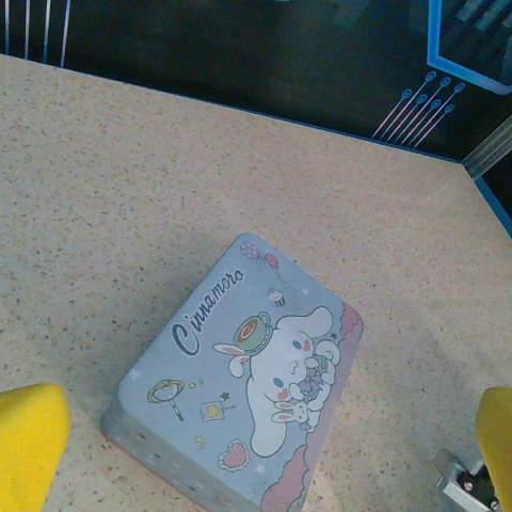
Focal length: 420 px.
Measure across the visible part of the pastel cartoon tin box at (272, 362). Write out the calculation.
True size ≈ 18.1 cm
Edges: (178, 488), (327, 290)
Size in the image = √((327 - 178)² + (488 - 290)²) = 248 px
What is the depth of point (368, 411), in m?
0.39
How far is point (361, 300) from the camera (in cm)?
47.4
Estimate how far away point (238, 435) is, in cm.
24.6
